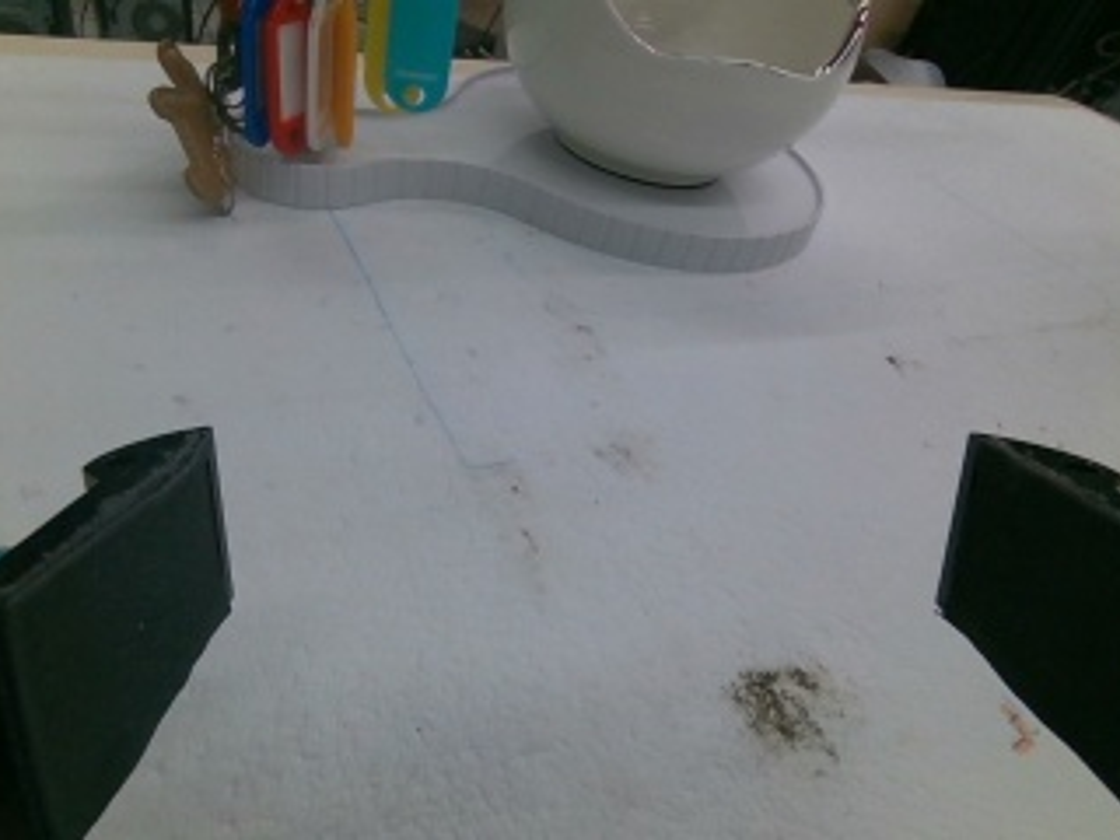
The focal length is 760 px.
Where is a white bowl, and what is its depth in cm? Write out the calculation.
Pixel: (680, 85)
Edge pixels: (530, 92), (838, 92)
Size in pixels = 838 − 530 = 308 px
True size ≈ 11.1 cm
Distance = focal length × true size ÷ size in pixels = 760 × 11.1 ÷ 308 = 27.4 cm
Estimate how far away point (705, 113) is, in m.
0.26
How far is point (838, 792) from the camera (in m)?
0.15
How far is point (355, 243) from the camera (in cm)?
25.6
